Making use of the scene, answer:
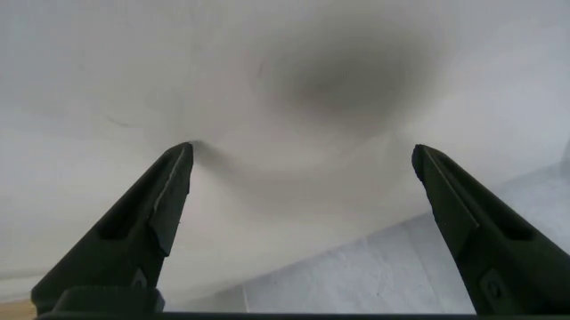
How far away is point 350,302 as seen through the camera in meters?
0.68

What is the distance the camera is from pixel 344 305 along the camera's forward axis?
69.3 centimetres

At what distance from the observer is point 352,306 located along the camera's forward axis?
0.69 metres
